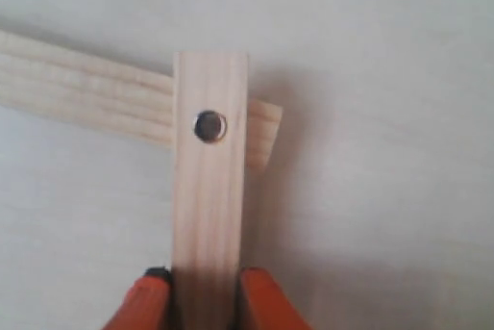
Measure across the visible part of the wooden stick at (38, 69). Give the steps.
True size ≈ 1.7 cm
Edges: (28, 110), (45, 43)
Size in pixels = sqrt((45 - 28)^2 + (110 - 43)^2) = 69 px
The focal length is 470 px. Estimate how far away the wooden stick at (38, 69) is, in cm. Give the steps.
Depth = focal length * true size / size in pixels = 470 * 1.7 / 69 = 11.6 cm
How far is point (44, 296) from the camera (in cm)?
14.3
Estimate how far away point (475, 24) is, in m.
0.13
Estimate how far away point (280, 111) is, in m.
0.12
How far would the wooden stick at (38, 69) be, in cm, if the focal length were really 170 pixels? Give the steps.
Depth = focal length * true size / size in pixels = 170 * 1.7 / 69 = 4.2 cm
